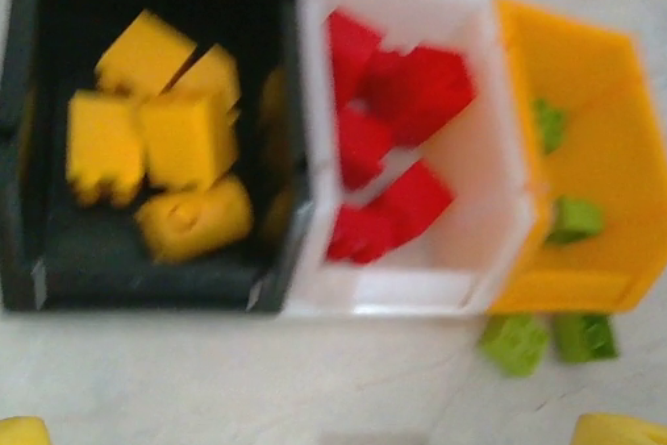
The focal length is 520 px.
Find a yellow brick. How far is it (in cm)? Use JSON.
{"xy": [104, 141], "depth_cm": 23.6}
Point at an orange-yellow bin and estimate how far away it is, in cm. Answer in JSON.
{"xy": [580, 67], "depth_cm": 34.8}
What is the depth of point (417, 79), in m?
0.282
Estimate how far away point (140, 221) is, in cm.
25.9
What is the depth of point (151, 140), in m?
0.244
